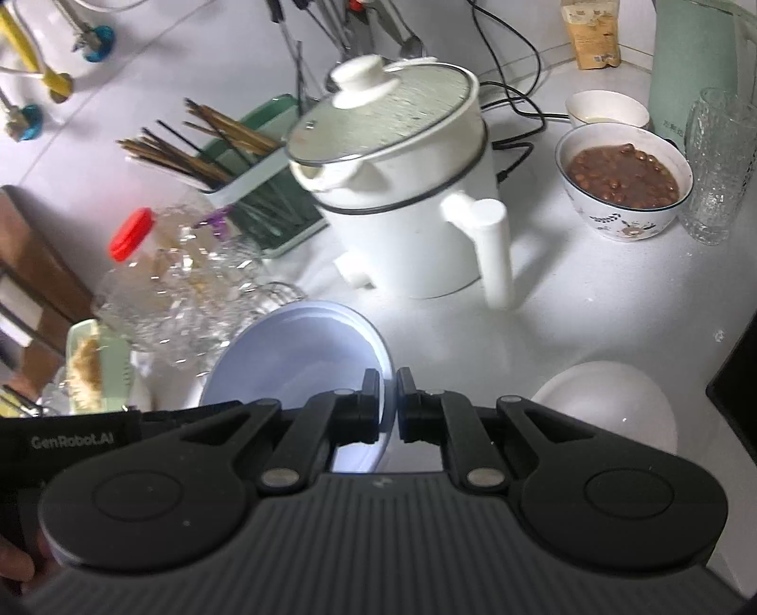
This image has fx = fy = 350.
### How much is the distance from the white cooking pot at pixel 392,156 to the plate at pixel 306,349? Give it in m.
About 0.132m

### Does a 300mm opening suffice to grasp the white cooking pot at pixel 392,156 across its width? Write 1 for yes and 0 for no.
1

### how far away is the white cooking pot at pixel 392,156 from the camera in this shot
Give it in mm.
About 216mm

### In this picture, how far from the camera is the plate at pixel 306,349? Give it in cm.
About 18.1cm

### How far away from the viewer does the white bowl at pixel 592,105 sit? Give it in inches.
About 14.3in

